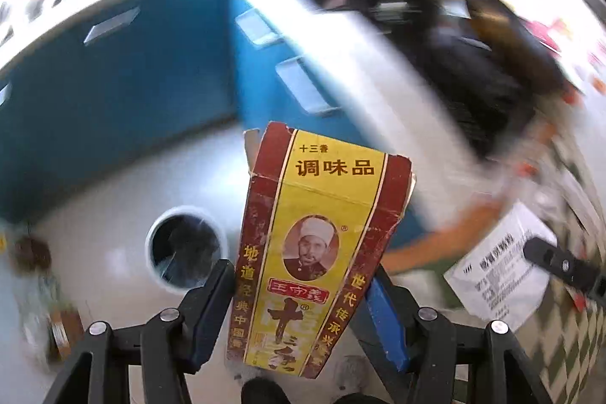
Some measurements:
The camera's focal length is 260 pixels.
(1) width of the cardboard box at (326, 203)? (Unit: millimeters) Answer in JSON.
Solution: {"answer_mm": 53}
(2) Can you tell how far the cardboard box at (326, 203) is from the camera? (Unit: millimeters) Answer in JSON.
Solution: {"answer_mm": 88}
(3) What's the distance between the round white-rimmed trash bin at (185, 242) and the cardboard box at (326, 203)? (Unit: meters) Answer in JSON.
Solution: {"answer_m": 0.823}
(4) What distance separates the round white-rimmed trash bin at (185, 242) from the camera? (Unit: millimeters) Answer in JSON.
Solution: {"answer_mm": 801}
